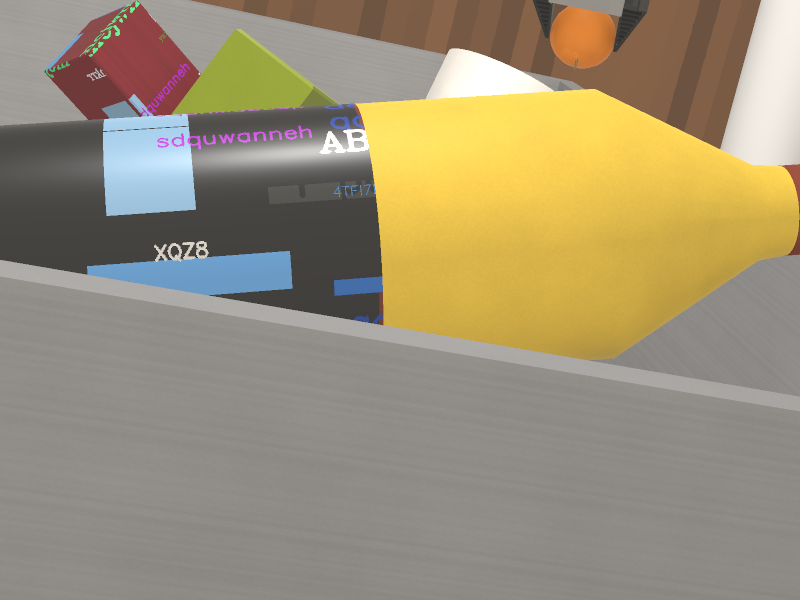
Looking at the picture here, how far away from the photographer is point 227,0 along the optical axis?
3529mm

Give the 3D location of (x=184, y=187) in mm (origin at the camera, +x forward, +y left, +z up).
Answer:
(424, 62, 32)

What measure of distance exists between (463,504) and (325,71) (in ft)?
1.932

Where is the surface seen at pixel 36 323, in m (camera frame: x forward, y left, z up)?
(0.319, 0.078, -0.005)

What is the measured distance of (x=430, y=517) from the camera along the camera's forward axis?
0.347 meters

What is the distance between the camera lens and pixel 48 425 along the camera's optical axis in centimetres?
32.6

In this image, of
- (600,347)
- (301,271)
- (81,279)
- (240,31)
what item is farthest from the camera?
(240,31)

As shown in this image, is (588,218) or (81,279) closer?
(81,279)

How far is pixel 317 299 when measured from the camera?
429 millimetres

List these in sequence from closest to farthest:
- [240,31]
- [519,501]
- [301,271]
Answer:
[519,501] < [301,271] < [240,31]

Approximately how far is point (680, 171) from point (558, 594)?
0.504ft

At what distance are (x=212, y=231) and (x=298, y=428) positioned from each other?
104 mm

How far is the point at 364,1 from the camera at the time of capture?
360.4 centimetres

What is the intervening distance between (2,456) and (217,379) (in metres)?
0.050

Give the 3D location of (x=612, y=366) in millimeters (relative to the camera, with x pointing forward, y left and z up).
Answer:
(354, -51, -16)

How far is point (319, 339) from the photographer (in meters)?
0.329

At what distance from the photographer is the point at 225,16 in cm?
88.3

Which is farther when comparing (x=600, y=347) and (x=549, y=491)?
(x=600, y=347)

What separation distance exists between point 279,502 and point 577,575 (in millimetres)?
76

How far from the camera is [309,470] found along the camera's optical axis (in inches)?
13.34

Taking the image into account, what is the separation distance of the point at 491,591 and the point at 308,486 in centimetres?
5.3

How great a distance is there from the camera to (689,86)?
387.0 centimetres
